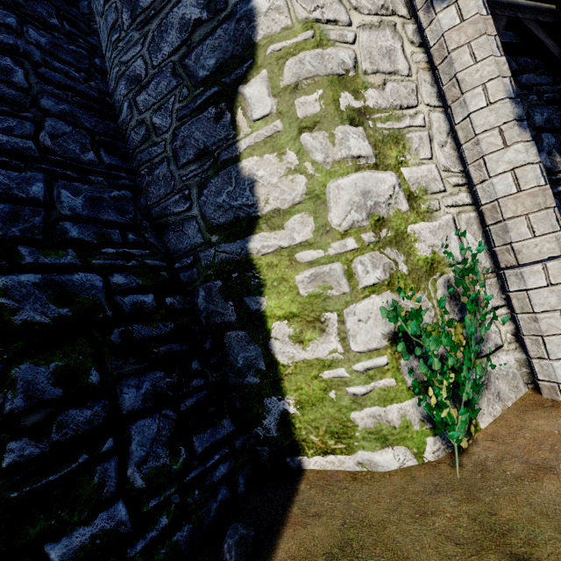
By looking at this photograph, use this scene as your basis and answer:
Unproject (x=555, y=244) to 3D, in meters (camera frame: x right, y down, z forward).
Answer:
(2.74, -0.35, 2.80)

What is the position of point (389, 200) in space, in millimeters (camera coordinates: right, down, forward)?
(1169, -859, 3004)

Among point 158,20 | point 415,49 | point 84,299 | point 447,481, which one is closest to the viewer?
point 447,481

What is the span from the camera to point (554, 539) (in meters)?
1.74

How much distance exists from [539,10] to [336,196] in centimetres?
464

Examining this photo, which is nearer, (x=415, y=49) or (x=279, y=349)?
(x=279, y=349)

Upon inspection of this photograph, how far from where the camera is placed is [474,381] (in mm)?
2543

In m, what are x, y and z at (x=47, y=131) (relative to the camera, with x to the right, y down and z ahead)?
(-2.83, -1.81, 3.41)

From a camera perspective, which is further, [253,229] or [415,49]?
[415,49]

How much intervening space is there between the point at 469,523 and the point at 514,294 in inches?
88.5

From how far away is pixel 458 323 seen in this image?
3.03m

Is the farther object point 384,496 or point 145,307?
point 145,307

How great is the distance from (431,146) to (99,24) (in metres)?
5.50

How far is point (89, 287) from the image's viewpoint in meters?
2.79

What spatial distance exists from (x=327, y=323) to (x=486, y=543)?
1879mm

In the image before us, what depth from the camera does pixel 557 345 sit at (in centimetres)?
283

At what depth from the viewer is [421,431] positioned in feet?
8.96

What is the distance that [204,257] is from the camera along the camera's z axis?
358 centimetres

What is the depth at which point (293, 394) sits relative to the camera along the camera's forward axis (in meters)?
3.13

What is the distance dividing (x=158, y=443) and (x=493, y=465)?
9.77 feet

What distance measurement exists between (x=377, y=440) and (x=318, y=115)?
3379 millimetres

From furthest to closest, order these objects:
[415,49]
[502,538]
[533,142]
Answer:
[415,49] > [533,142] > [502,538]

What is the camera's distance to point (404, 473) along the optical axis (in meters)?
2.64
